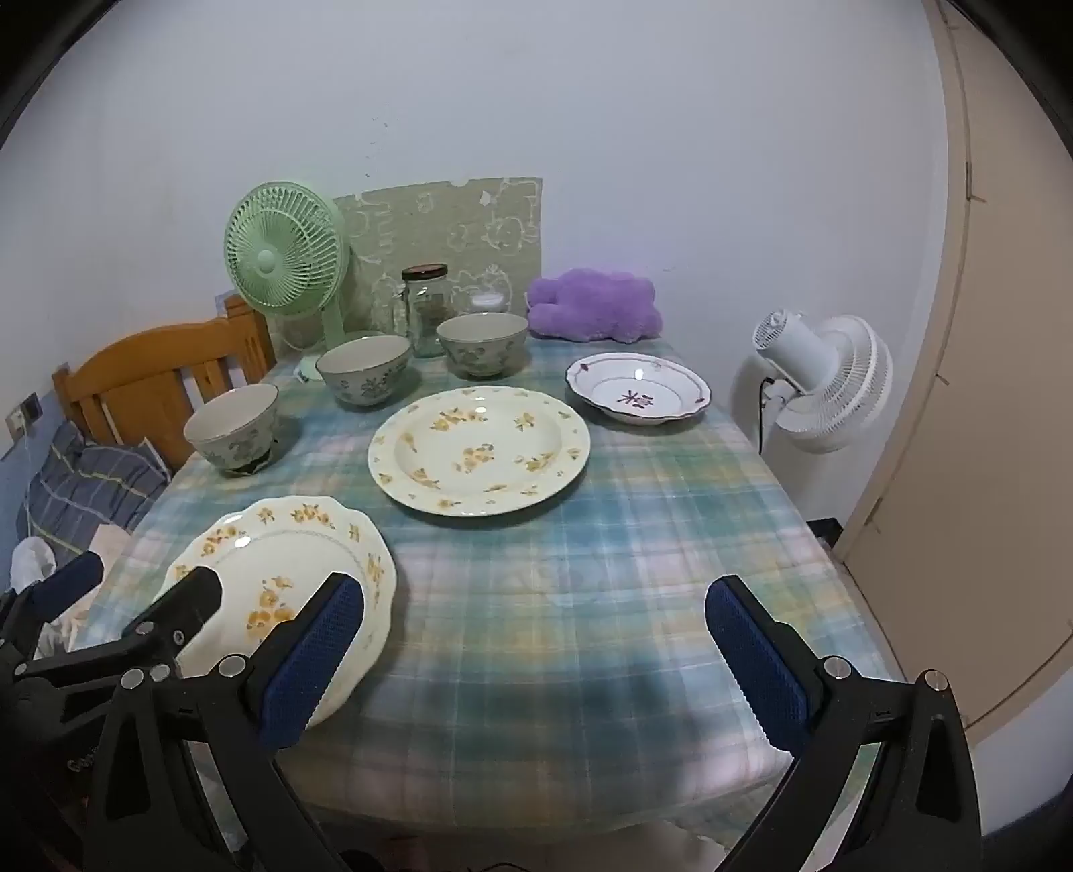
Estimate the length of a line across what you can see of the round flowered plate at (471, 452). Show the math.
Physical size ~ 20.0 cm
Edge pixels: (368, 461), (590, 441)
Size in pixels = sqrt((590 - 368)**2 + (461 - 441)**2) = 223 px
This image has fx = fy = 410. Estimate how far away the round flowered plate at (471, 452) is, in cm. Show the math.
Distance = focal length * physical size / size in pixels = 410 * 20.0 / 223 = 36.8 cm
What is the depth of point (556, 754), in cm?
18.5
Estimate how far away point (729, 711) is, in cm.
19.5
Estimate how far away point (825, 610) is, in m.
0.242
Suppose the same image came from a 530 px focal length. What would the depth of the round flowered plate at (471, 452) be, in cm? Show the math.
Distance = focal length * physical size / size in pixels = 530 * 20.0 / 223 = 47.5 cm
